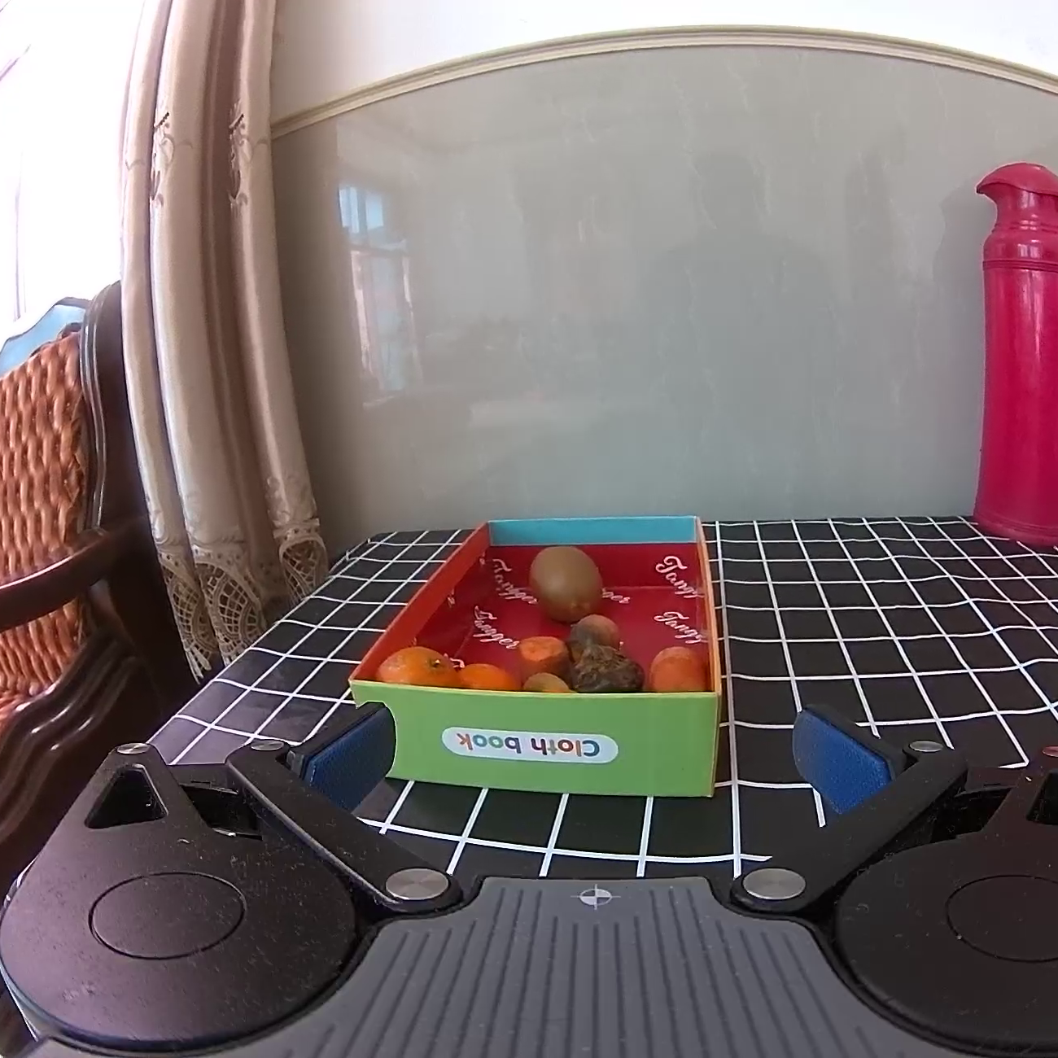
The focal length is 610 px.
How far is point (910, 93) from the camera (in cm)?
44.8
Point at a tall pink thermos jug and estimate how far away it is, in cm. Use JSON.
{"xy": [1046, 395], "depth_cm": 45.0}
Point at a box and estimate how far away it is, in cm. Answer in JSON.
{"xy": [513, 740], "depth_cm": 25.6}
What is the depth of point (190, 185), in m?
0.461
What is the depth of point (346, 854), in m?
0.064
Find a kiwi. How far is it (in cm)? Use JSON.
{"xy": [562, 574], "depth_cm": 41.6}
